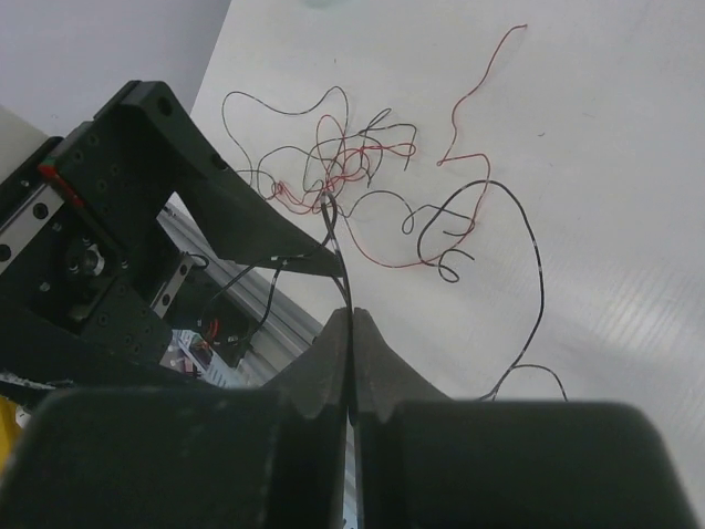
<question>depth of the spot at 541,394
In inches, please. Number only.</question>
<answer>12.6</answer>
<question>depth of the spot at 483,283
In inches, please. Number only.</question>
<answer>14.2</answer>
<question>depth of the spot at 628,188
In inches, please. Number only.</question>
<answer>12.0</answer>
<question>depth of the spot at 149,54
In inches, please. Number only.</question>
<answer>27.2</answer>
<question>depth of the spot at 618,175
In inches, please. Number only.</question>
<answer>12.2</answer>
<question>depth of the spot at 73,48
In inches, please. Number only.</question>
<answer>24.4</answer>
